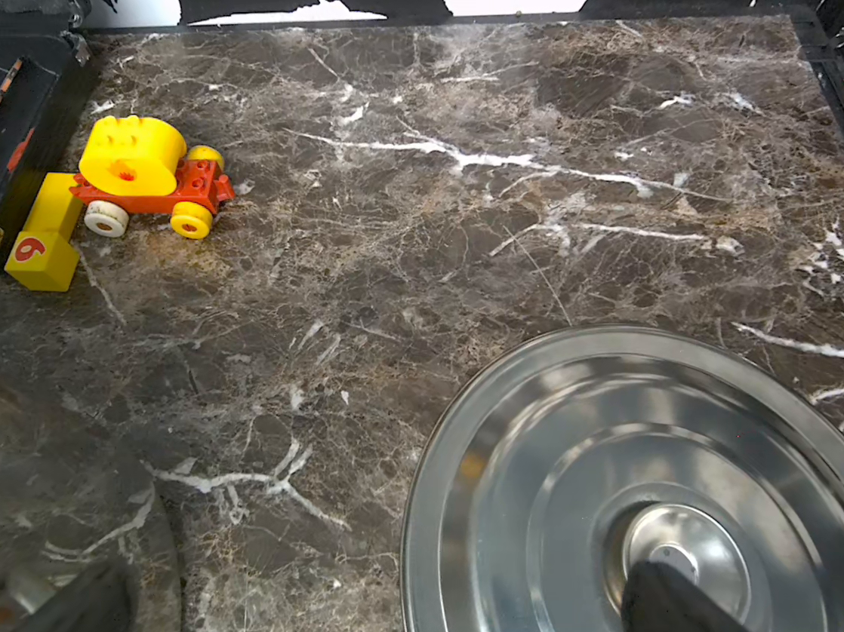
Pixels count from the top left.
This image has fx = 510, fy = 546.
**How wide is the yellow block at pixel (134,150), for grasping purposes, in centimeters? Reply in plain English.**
About 6.4 cm across.

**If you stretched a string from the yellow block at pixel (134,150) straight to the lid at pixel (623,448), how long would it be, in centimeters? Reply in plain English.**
33.9 cm

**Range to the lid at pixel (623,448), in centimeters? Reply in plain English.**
Its depth is about 27.7 cm.

